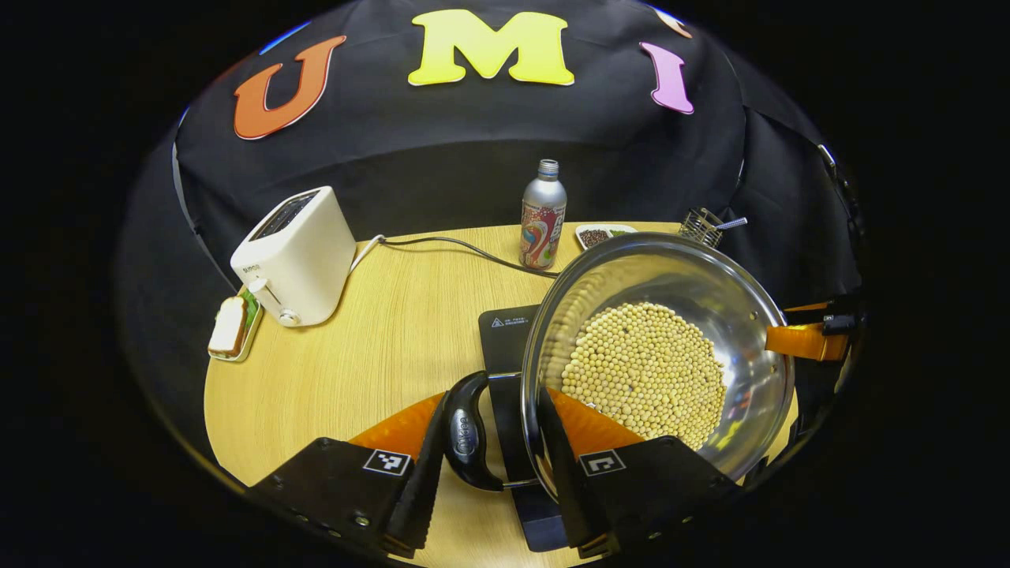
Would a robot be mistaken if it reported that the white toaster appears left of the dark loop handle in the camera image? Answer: No.
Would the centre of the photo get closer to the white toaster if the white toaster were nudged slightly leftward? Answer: No.
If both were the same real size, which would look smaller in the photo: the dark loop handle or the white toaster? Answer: The white toaster.
